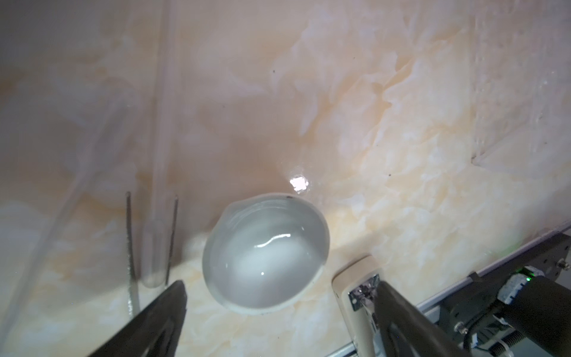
The z-distance from the camera to the spot at x=181, y=310 is 9 centimetres.
By my estimate, the small round white dish at pixel x=265, y=250 is 12 centimetres from the camera.
Relative to the camera, the spot at x=291, y=52 sits at a depth of 10 centimetres.
The spot at x=422, y=280 appears at a camera distance of 19 centimetres.
